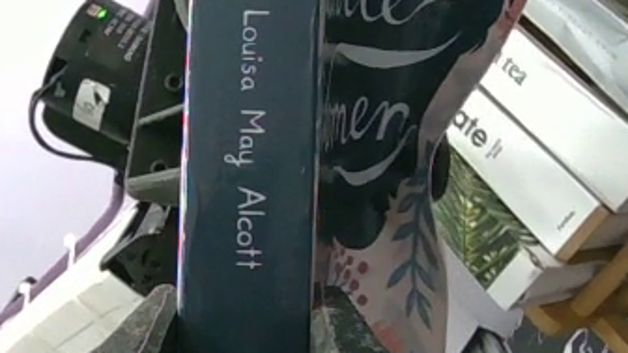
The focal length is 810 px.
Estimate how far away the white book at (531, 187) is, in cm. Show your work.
Real size: about 4.0 cm
Edge pixels: (512, 212), (554, 159)
Size in pixels = sqrt((554 - 512)^2 + (212 - 159)^2) = 68 px
Distance = focal length * real size / size in pixels = 810 * 4.0 / 68 = 47.6 cm
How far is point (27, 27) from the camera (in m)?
0.781
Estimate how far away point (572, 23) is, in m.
0.473
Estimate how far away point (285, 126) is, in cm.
12.7
